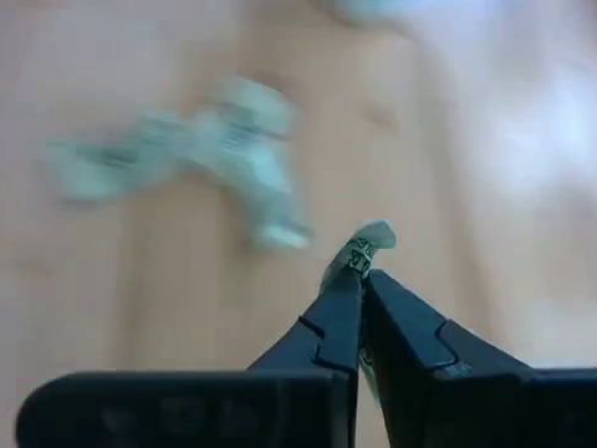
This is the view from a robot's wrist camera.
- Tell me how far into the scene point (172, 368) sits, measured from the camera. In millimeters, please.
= 164
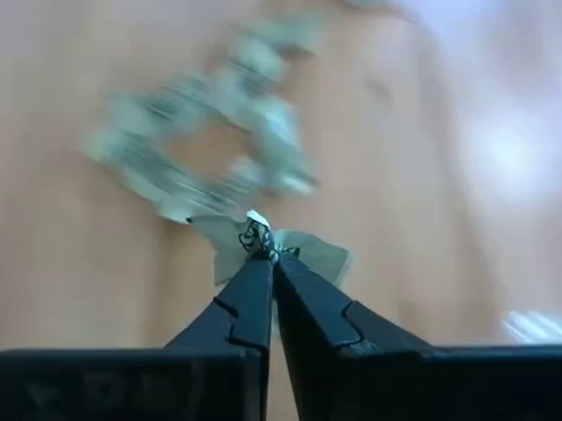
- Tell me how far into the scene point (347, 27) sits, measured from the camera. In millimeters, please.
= 263
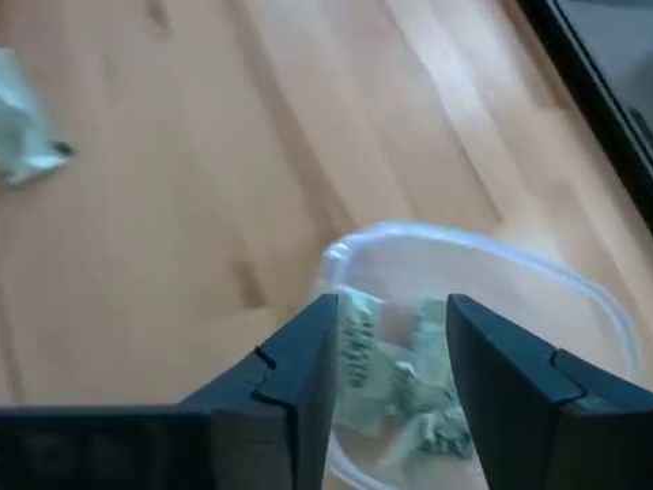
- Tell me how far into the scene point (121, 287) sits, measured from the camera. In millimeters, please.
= 170
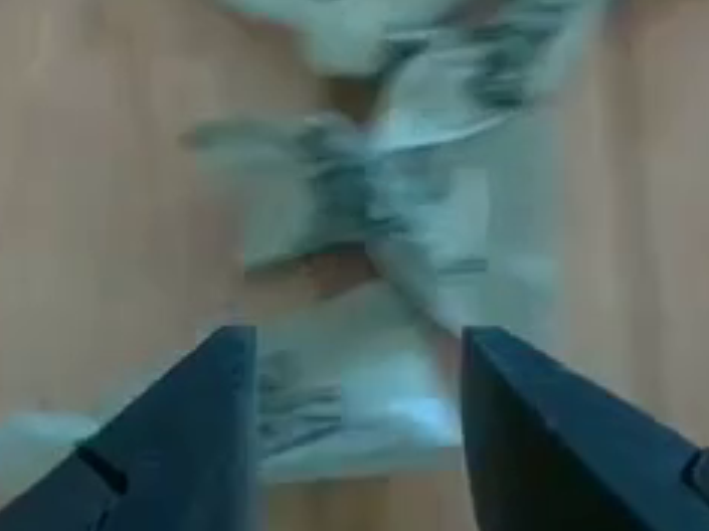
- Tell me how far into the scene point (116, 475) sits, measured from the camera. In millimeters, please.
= 70
